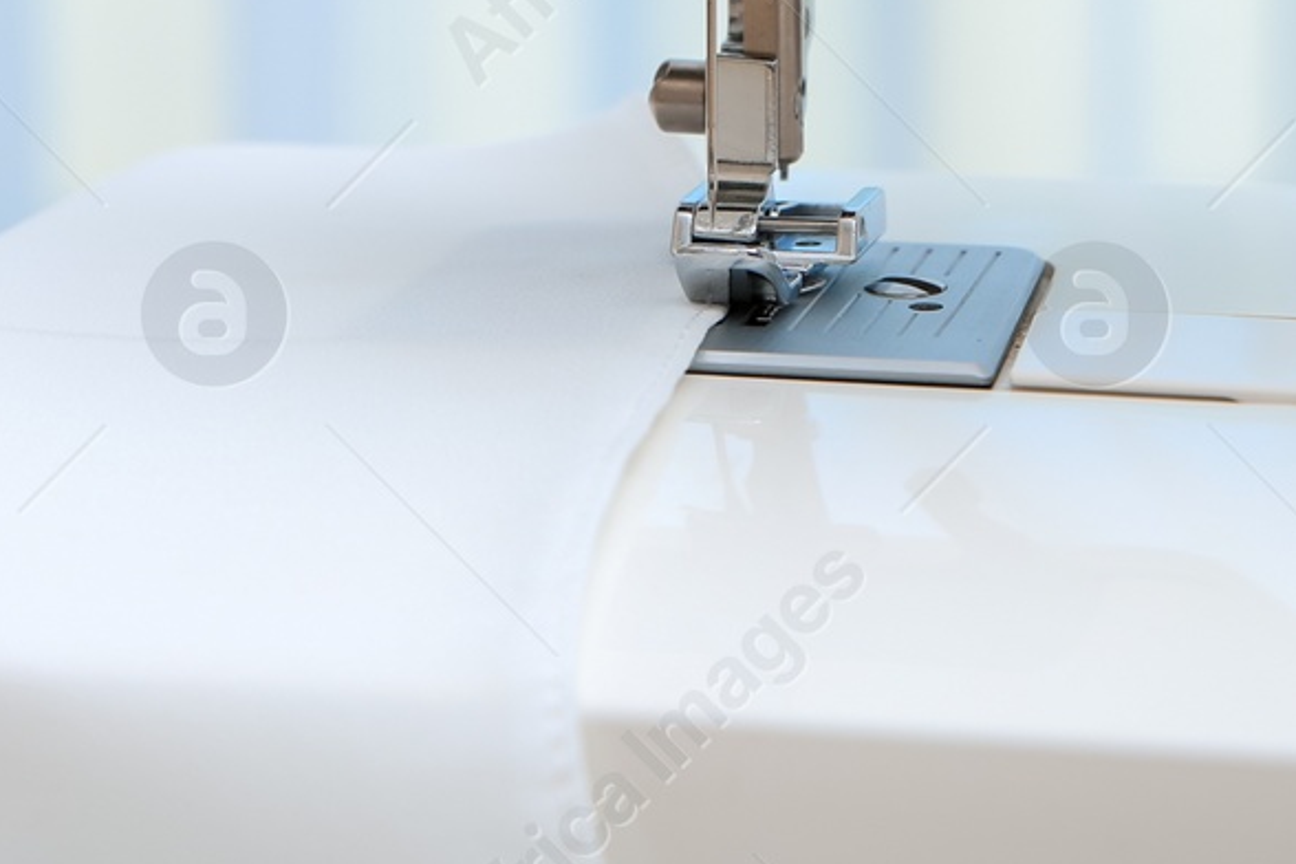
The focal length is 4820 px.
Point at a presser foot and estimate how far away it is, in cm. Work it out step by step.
Position in the image: (763, 245)
Endpoints: (673, 256), (873, 232)
Apparent size = √((873 - 673)² + (256 - 232)²) = 201 px
Actual size ≈ 1.6 cm
Distance = focal length × actual size / apparent size = 4820 × 1.6 / 201 = 38.4 cm
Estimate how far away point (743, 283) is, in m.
0.387
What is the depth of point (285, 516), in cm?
34.8
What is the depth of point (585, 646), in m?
0.334
